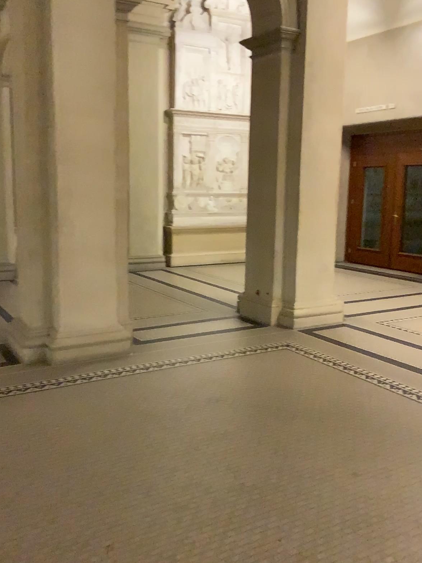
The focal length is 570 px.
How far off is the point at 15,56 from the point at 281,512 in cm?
404

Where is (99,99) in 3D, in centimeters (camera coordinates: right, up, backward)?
(-94, 154, -477)

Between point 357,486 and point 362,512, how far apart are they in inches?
9.7

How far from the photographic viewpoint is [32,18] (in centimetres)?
462

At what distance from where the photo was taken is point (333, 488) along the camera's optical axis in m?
2.97

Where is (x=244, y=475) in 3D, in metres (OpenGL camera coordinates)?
(0.18, -1.03, -3.08)

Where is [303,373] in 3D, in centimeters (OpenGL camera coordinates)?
(76, -75, -476)

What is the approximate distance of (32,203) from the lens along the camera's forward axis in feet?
16.0

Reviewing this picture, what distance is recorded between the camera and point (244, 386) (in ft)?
14.5

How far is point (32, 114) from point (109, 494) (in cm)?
327

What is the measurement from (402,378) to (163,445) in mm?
2172

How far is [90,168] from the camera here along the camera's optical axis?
15.9 feet

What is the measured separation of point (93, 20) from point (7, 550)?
4000 millimetres

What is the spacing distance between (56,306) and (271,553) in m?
3.11

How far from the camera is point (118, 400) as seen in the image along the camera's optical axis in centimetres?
410

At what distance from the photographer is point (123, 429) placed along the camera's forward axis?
11.9 ft

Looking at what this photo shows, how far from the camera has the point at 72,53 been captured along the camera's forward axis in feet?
15.2

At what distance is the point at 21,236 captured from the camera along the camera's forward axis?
495cm
